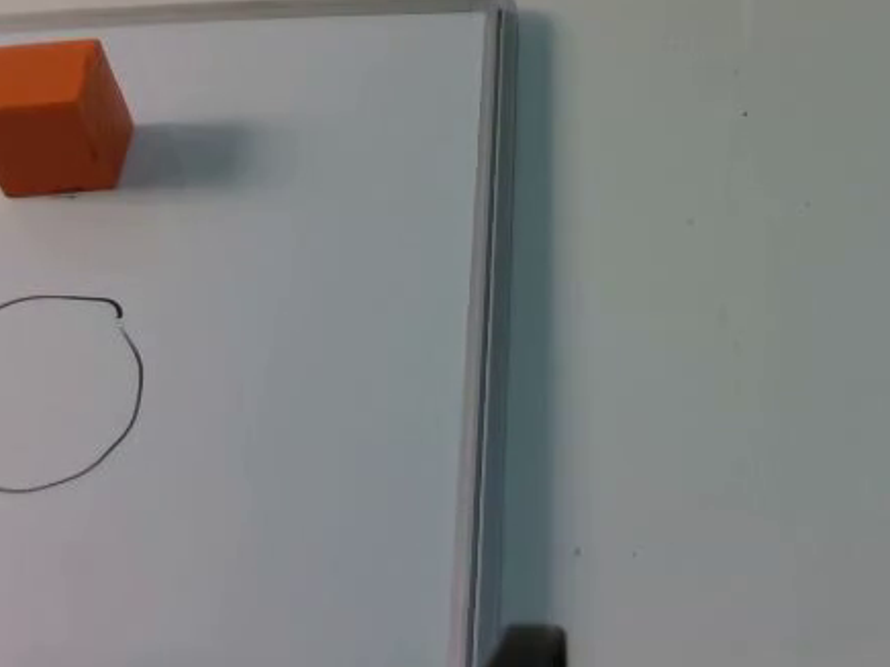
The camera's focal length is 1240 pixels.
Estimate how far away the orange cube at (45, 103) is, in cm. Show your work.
Actual size ≈ 6.6 cm
Endpoints: (41, 43), (53, 192)
Apparent size = √((53 - 41)² + (192 - 43)²) = 149 px
Depth = focal length × actual size / apparent size = 1240 × 6.6 / 149 = 54.9 cm
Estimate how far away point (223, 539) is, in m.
0.451
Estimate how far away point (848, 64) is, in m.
0.628
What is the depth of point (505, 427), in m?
0.483
